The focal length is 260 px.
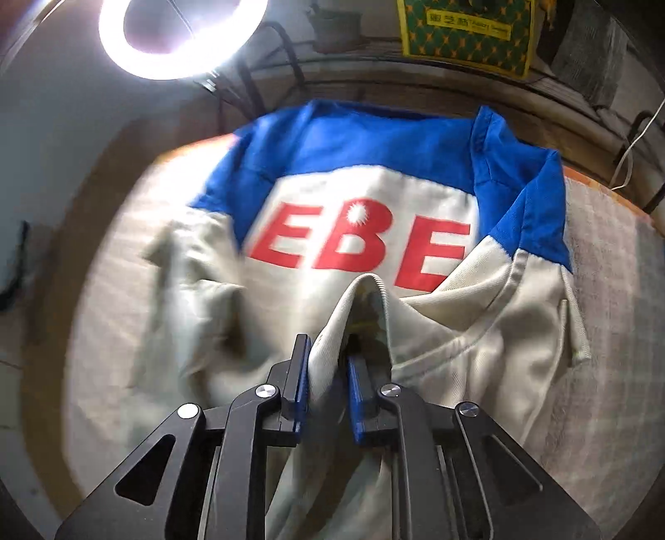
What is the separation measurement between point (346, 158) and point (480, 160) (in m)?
0.103

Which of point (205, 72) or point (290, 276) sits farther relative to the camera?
point (205, 72)

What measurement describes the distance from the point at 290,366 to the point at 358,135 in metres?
0.183

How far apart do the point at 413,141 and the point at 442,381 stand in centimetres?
16.7

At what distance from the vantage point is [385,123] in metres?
0.190

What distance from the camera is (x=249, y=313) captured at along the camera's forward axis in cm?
12.2

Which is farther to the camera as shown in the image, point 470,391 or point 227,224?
point 227,224

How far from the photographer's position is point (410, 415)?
63mm

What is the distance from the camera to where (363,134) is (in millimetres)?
186

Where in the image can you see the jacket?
(366, 199)

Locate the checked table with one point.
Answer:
(614,290)

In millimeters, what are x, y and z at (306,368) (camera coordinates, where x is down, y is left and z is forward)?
(34, 8, 90)

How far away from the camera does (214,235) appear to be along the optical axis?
0.149 m

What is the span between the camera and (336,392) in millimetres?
89

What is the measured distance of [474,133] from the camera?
0.161 m

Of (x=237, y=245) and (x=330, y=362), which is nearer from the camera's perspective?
(x=330, y=362)

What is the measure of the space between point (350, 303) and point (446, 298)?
44 millimetres

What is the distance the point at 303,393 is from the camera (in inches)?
3.07

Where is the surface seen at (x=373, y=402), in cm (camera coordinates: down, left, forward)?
(3.9, -1.4, 7.2)
